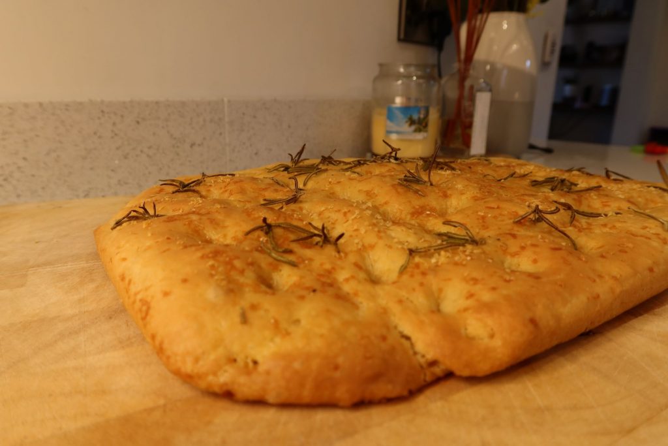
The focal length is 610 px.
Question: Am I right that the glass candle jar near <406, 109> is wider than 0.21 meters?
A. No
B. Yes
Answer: A. No

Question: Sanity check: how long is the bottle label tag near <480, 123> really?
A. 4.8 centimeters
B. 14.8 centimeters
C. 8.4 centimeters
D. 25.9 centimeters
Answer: C. 8.4 centimeters

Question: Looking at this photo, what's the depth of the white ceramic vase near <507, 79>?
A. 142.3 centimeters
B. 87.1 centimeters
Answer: B. 87.1 centimeters

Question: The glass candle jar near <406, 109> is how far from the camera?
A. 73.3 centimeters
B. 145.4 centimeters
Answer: A. 73.3 centimeters

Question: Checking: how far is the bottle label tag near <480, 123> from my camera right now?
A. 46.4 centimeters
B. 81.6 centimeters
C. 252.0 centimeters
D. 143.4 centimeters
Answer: B. 81.6 centimeters

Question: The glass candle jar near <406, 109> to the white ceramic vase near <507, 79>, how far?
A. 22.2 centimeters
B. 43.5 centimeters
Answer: A. 22.2 centimeters

